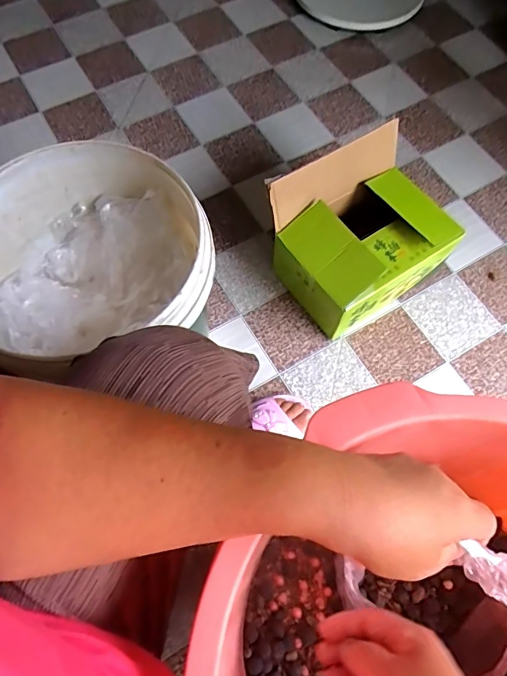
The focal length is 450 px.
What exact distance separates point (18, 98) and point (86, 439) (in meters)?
1.044

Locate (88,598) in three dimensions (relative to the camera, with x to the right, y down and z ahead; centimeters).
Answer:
(-11.1, 17.6, 30.5)

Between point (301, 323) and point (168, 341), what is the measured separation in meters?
0.544

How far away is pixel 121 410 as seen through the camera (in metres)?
0.273

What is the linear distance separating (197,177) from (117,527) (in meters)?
0.865

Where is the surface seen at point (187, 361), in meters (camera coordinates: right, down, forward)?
(-0.050, 0.018, 0.339)

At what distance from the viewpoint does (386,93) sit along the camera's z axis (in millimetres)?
1137

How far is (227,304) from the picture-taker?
2.877 ft

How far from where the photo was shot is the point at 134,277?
2.169 feet

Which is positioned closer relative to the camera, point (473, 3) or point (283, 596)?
point (283, 596)

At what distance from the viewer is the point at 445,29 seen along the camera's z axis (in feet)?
4.038

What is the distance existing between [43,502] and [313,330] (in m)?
0.671

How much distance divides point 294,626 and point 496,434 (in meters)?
0.276

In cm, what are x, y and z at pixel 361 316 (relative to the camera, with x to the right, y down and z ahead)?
(20.2, -4.0, 84.7)

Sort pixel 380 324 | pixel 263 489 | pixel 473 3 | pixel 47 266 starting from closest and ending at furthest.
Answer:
pixel 263 489 → pixel 47 266 → pixel 380 324 → pixel 473 3

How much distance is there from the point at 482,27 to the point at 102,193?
1247mm

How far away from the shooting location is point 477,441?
35.9cm

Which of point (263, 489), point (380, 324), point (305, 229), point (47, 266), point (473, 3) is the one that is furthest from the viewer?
point (473, 3)

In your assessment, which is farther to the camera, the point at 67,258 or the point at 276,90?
the point at 276,90

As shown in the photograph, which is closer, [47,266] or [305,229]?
[47,266]

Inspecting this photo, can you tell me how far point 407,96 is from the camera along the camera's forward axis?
113.3 cm

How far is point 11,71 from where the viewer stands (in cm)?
100.9

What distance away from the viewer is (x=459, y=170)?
101.8cm
